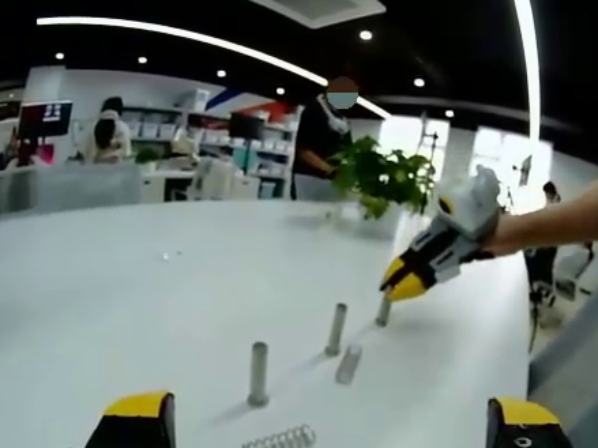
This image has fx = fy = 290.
### For this image, is the point at (335,335) less than 20 centimetres away from the camera? Answer yes or no.
no

### Is the point at (202,292) more distant from the camera than 16 centimetres? Answer yes or no.
yes

### Please estimate how far the point at (327,125) lies from the point at (335,335).
150.3 centimetres or so.

### What distance is the point at (500,151) from the camera at?
Depth: 390.6 centimetres.

### camera to the point at (327,125) distance pls
160.9 centimetres or so.

### Which one is more distant from the lens: the point at (367,97) or the point at (346,407)?
The point at (367,97) is farther.

### How far off is the point at (286,437) from whoever took this picture?
The depth is 16.6 centimetres.

